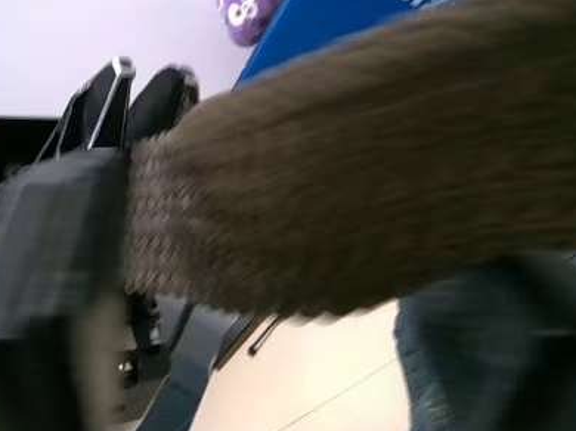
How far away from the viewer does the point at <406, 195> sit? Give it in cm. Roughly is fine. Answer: 7 cm.
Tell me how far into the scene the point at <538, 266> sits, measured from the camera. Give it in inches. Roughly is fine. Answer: Approximately 3 in.
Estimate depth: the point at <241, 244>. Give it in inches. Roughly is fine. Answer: That's 3 in.
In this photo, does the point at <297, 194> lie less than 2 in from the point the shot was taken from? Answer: Nope
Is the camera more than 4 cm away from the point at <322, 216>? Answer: Yep
